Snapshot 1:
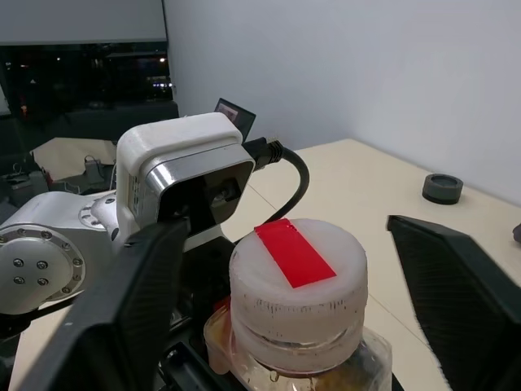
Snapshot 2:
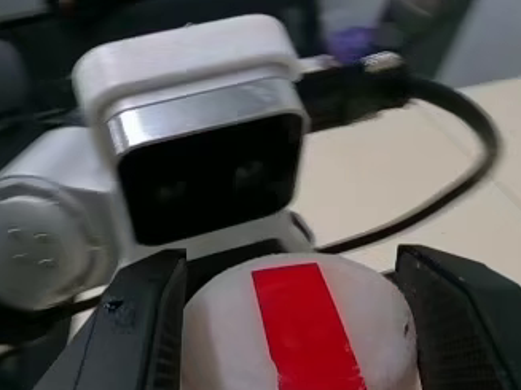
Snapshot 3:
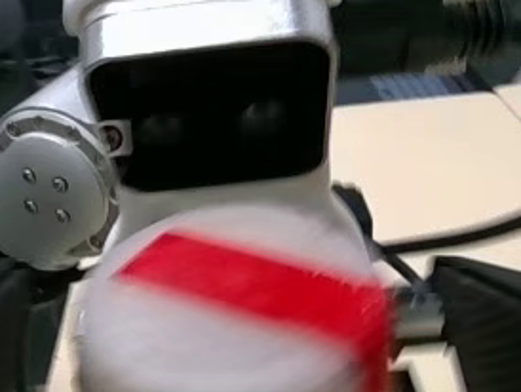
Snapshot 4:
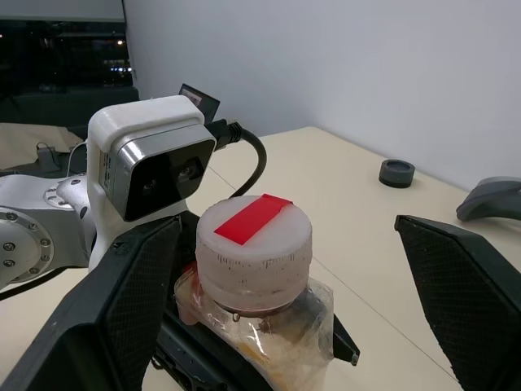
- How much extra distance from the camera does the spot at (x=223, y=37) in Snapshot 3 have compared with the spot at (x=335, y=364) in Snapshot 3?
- roughly 2.9 centimeters
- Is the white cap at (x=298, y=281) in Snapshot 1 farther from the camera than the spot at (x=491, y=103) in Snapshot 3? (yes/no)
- no
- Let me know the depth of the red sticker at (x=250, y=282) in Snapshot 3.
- roughly 9.2 centimeters
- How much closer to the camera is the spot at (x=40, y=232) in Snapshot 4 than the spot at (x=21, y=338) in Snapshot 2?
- 8.5 centimeters
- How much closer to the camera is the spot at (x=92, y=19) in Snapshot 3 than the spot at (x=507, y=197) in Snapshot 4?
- 34.9 centimeters
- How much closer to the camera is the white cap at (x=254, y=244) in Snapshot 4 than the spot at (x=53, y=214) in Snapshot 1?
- 10.3 centimeters
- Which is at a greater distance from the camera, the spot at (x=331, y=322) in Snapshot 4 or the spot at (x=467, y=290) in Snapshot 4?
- the spot at (x=331, y=322) in Snapshot 4
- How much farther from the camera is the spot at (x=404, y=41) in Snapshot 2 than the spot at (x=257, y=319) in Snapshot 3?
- 87.7 centimeters
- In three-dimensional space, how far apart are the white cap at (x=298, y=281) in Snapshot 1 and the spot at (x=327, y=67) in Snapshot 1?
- roughly 85.2 centimeters
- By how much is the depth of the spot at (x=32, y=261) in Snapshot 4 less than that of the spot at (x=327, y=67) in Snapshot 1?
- 64.4 centimeters
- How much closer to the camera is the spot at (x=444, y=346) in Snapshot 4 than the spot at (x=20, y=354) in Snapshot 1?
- 23.3 centimeters
